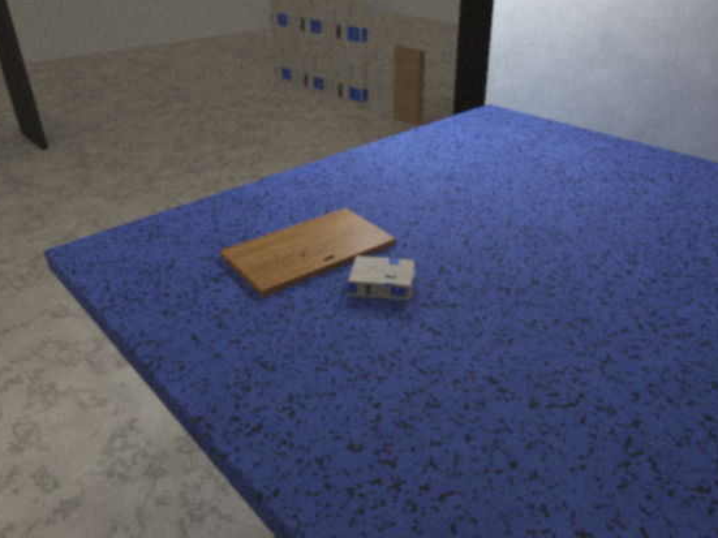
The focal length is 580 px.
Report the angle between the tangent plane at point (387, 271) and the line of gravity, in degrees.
90

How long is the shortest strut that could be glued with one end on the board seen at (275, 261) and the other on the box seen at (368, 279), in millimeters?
19

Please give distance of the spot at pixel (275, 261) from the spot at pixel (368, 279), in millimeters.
125

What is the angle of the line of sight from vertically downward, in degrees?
58

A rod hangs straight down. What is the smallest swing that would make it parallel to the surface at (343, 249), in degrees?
90

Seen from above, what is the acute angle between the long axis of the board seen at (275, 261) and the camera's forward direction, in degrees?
54

